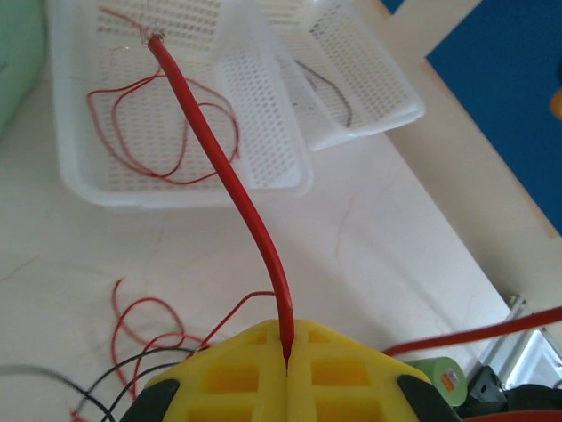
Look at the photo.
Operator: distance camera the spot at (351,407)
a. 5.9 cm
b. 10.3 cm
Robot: a. 5.9 cm
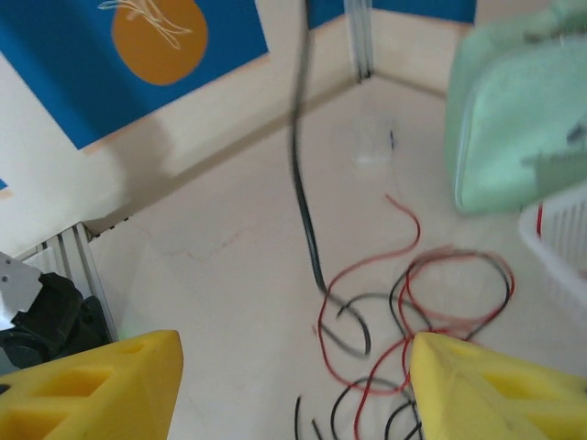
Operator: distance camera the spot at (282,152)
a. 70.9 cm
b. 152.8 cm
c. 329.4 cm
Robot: a. 70.9 cm
